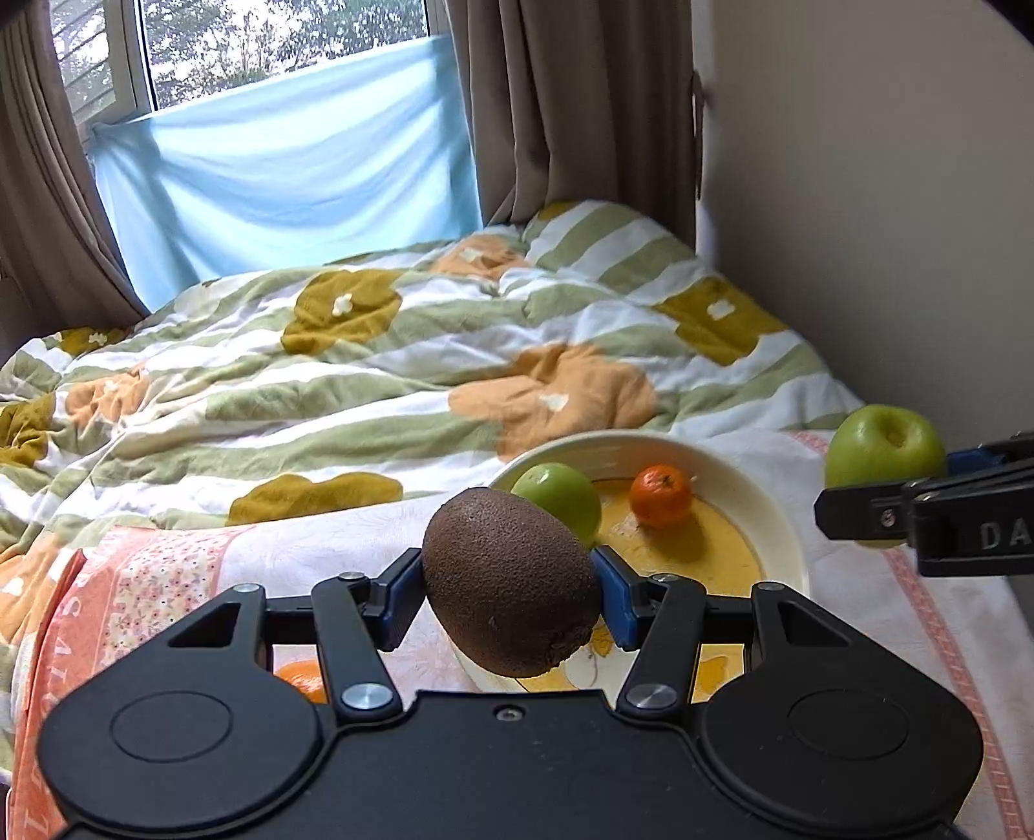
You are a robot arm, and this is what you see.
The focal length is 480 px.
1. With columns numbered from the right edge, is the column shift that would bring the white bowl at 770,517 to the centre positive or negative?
positive
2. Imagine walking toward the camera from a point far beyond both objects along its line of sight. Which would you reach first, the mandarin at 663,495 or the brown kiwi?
the mandarin
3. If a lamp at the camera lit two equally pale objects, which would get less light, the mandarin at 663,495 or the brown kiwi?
the mandarin
